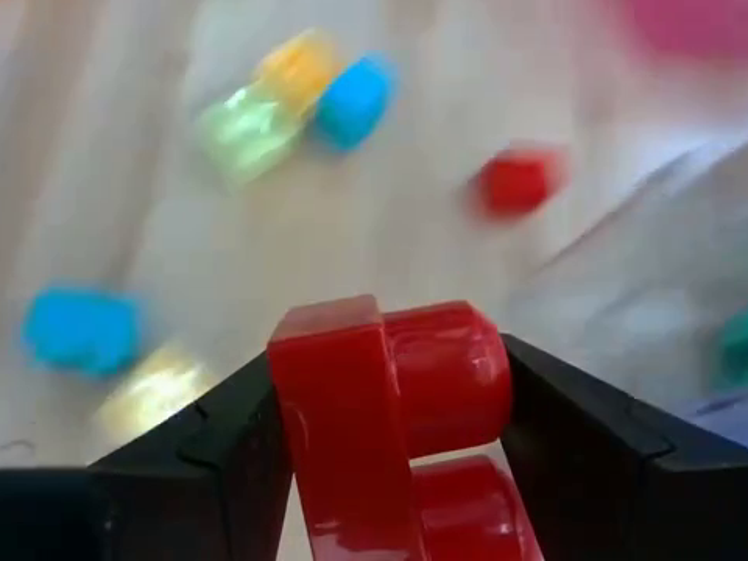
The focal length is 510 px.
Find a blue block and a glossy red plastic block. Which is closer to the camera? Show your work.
Blue block: at (354, 100), depth ~ 23.3 cm
Glossy red plastic block: at (393, 379), depth ~ 8.3 cm
Depths: 8.3 < 23.3
Answer: glossy red plastic block
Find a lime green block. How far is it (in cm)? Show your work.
Position in the image: (251, 130)
Edge pixels: (228, 100), (275, 164)
Apparent size = sqrt((275 - 228)**2 + (164 - 100)**2) = 79 px
Physical size ~ 3.5 cm
Distance = focal length * physical size / apparent size = 510 * 3.5 / 79 = 22.6 cm
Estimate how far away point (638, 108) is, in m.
0.331
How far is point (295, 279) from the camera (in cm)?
23.1
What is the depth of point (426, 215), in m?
0.261
